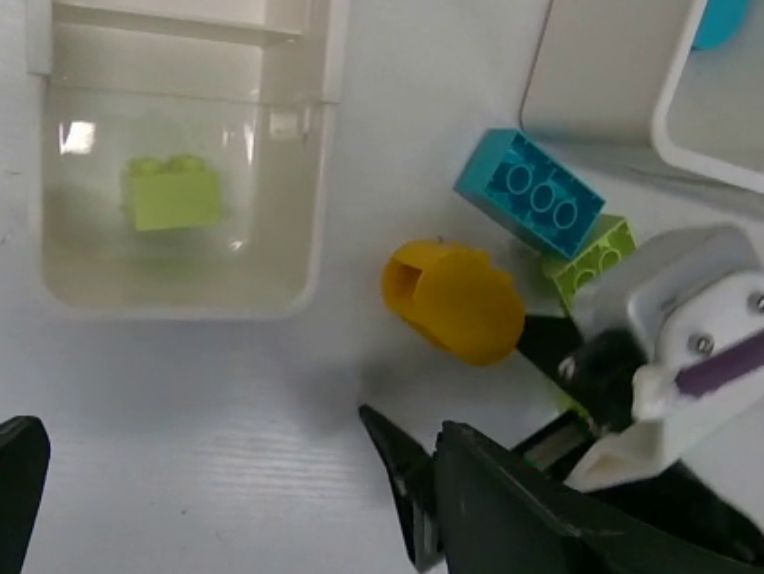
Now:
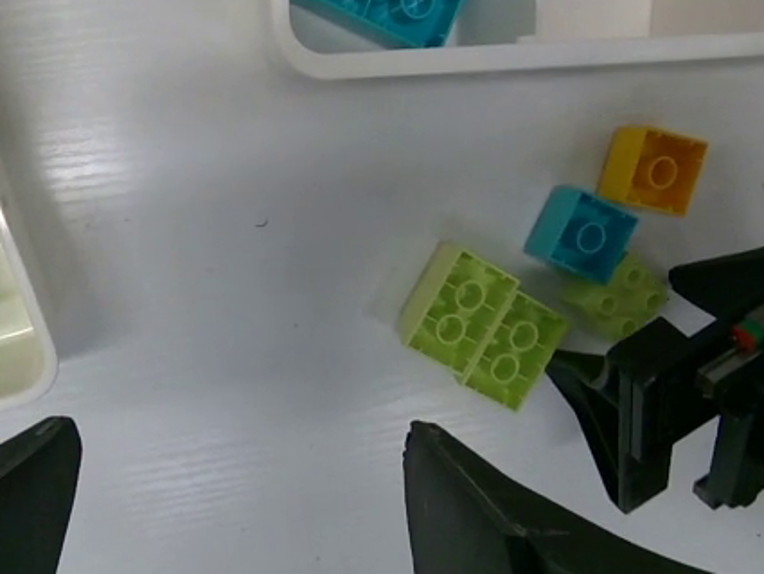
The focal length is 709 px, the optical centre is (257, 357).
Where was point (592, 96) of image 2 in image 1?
[697, 220]
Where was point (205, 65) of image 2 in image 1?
[458, 80]
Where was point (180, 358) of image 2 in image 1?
[338, 325]
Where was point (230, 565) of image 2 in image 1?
[301, 528]
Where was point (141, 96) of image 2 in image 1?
[401, 84]
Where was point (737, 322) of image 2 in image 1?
moved
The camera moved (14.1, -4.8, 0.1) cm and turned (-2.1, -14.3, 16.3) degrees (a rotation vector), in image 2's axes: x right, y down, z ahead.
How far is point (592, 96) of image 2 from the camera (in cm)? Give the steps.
Same point in image 1: (697, 220)
Lens distortion: small
With the camera's turn undone = (697, 220) rotated by (2.1, 14.3, -16.3) degrees = (919, -14)
Shift in x = 919 - 592 = 327 px
Pixels from centre = 919 - 257 = 662 px
Depth = (focal length * move right - pixels from centre * move ahead) / shift = (709 * 14.1 - 662 * 0.1) / 327 = (9996.9 - 66.2) / 327 = 9930.7 / 327 = 30.4 cm
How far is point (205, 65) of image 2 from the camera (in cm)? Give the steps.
Same point in image 1: (458, 80)
Lens distortion: small
With the camera's turn undone = (458, 80) rotated by (2.1, 14.3, -16.3) degrees = (566, -56)
Shift in x = 566 - 205 = 361 px
Pixels from centre = 566 - 257 = 309 px
Depth = (focal length * move right - pixels from centre * move ahead) / shift = (709 * 14.1 - 309 * 0.1) / 361 = (9996.9 - 30.9) / 361 = 9966 / 361 = 27.6 cm
